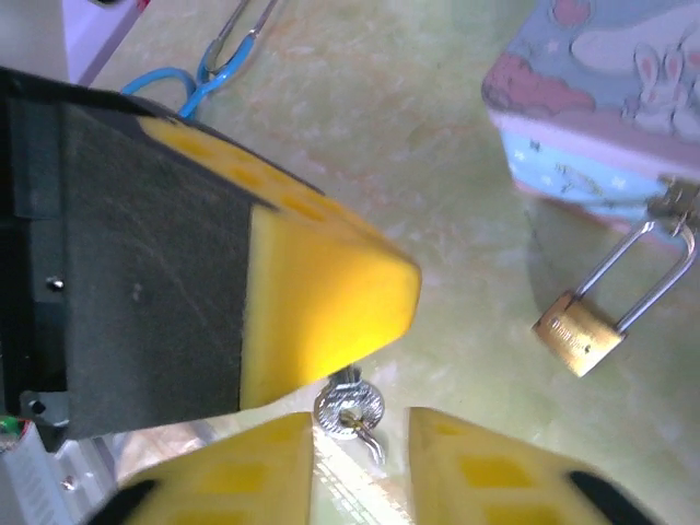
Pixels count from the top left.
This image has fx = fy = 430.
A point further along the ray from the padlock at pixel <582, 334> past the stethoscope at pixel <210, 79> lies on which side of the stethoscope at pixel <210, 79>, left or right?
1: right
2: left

2

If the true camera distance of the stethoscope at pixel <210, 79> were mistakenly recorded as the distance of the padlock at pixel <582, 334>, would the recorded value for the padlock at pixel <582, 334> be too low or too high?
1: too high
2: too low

1

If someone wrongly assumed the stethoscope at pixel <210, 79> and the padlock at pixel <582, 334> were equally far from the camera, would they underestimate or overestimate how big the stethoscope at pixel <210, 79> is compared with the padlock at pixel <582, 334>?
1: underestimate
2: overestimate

1

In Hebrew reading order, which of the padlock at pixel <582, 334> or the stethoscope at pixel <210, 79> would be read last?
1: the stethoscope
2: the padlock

1

